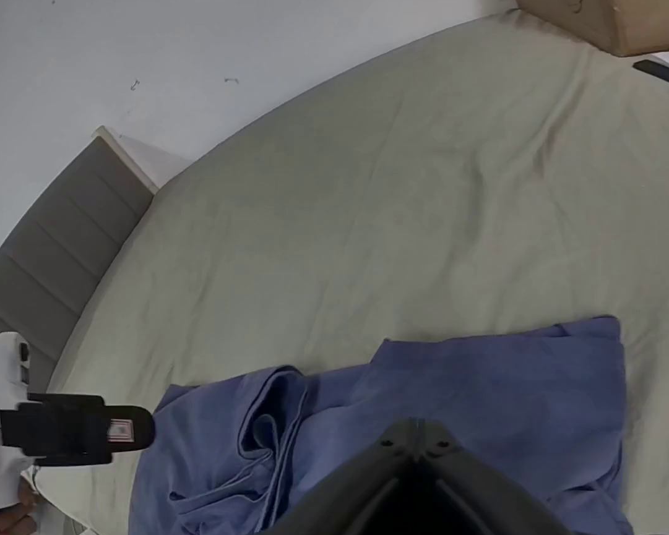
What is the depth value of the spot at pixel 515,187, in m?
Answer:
0.296 m
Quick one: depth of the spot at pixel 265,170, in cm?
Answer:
68.9 cm
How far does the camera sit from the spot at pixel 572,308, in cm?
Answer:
19.8 cm
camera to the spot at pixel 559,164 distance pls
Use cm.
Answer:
28.3 cm
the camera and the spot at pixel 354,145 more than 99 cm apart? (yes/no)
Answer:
no
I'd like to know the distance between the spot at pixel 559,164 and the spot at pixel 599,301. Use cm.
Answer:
16.2 cm
